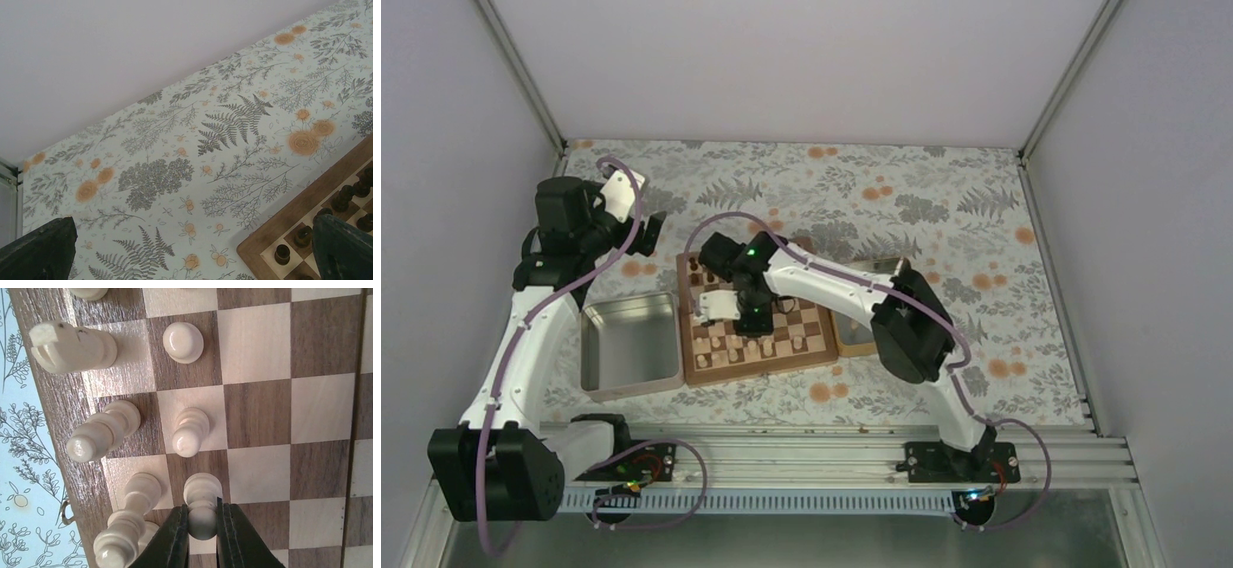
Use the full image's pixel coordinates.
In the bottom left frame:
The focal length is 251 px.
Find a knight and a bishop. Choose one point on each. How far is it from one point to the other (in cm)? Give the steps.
Knight: pixel (73, 346), depth ≈ 8.0 cm
Bishop: pixel (102, 434), depth ≈ 8.4 cm
Offset in the image plane ≈ 2.9 cm
Depth offset = 8.4 - 8.0 = 0.4 cm
Distance = √(offset in the image plane² + depth offset²) = √(2.9² + 0.4²) = 2.9 cm
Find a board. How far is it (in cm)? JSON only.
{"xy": [315, 410], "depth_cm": 11.3}
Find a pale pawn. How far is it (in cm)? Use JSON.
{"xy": [202, 495], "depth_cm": 9.5}
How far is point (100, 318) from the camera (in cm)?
10.5
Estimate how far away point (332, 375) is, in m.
0.109
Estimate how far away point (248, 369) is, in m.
0.109
